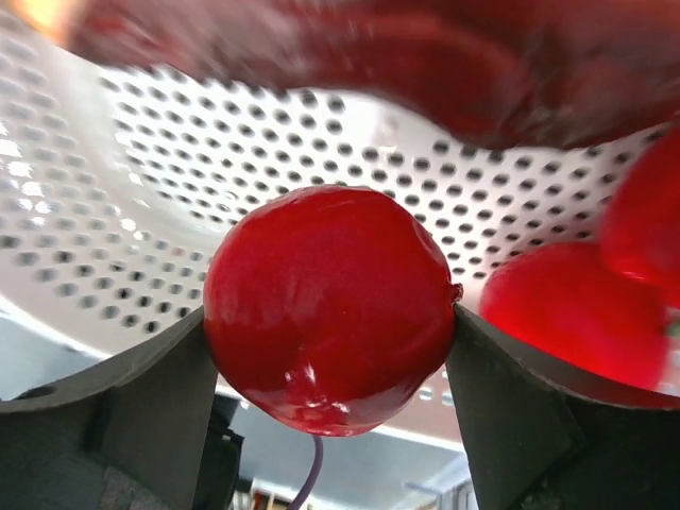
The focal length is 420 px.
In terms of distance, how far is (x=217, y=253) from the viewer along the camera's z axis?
0.402 feet

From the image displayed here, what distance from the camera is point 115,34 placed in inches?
5.95

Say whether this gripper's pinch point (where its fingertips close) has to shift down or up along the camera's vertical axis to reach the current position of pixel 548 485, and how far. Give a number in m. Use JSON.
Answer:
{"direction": "down", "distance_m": 0.022}

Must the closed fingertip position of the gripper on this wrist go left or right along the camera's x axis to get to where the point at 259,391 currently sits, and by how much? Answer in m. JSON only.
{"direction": "left", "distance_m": 0.019}

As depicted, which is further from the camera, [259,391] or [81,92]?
[81,92]

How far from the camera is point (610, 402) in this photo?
0.063m

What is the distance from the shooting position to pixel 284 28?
5.22 inches

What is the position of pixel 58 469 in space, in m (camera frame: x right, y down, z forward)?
(-0.042, 0.032, 0.061)

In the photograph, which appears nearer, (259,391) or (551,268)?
(259,391)

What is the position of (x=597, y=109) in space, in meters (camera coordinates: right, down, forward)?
(0.083, -0.047, 0.131)

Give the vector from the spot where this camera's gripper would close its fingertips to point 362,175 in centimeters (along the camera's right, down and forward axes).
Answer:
(1.4, -5.9, 5.1)

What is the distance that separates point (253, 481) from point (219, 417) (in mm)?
493

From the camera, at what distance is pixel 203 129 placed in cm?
19.7

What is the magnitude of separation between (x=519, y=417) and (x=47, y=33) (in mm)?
206

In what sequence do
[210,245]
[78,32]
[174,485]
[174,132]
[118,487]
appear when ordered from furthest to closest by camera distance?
[210,245], [174,132], [78,32], [174,485], [118,487]

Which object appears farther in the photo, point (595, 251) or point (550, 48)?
point (595, 251)

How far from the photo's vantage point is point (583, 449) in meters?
0.065

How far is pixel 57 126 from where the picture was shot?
195 millimetres

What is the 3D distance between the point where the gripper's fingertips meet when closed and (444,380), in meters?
0.103

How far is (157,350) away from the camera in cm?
10.1

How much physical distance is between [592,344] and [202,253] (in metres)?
0.205

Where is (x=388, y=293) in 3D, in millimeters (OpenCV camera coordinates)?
(13, 10, 106)

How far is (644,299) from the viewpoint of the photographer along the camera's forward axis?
0.519 ft

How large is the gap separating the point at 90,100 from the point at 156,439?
0.172 meters

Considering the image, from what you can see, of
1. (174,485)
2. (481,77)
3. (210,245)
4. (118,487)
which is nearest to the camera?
(118,487)

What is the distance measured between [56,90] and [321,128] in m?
0.124
